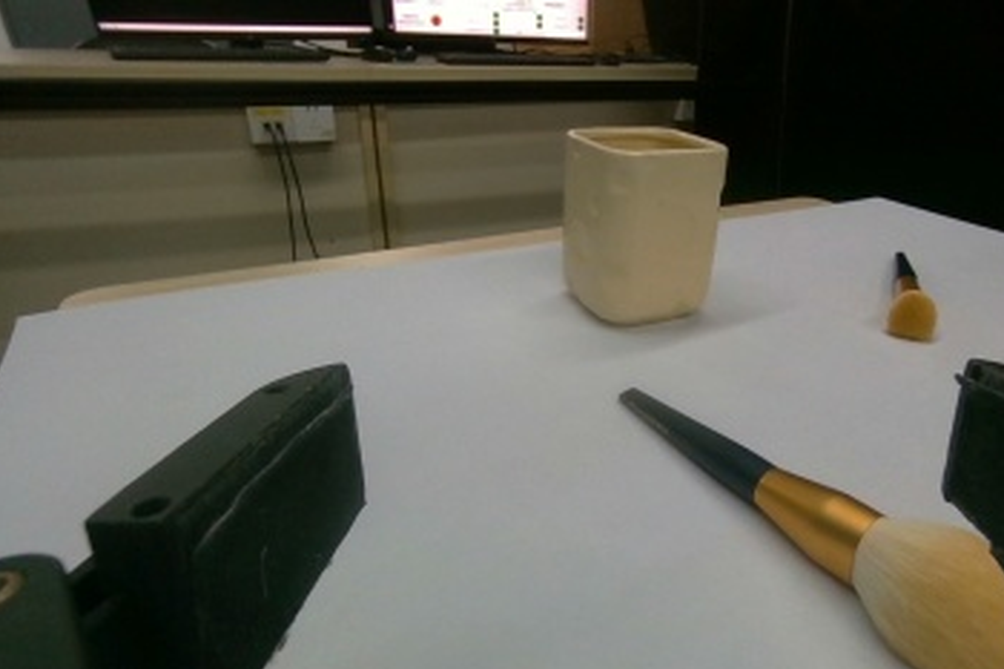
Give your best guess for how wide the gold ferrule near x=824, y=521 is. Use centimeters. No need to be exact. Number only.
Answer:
2
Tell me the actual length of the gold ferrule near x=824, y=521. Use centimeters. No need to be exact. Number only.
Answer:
4
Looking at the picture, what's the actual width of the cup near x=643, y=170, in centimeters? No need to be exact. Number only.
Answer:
10
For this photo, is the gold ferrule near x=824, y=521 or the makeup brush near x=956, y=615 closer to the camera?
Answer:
makeup brush
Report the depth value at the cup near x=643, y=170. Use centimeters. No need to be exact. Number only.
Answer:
34
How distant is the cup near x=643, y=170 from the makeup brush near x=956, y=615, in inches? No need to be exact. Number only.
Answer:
10
